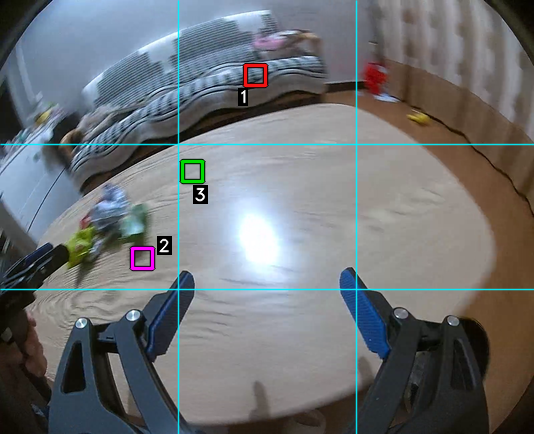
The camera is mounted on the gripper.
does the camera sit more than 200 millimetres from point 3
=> yes
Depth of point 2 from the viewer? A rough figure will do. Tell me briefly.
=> 248 millimetres.
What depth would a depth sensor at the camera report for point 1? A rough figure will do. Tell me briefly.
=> 842 millimetres, roughly.
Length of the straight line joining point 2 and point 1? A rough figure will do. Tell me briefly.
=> 983 millimetres
